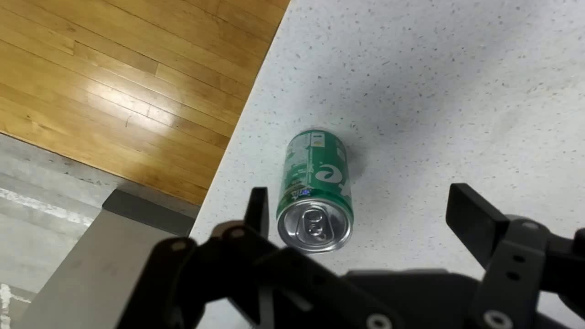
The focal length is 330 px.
Q: What's the depth to the green can?
(a) 7.8 centimeters
(b) 13.4 centimeters
(c) 22.9 centimeters
A: c
Q: Ignore everything else; how wide is the green can?
(a) 5.2 centimeters
(b) 10.9 centimeters
A: a
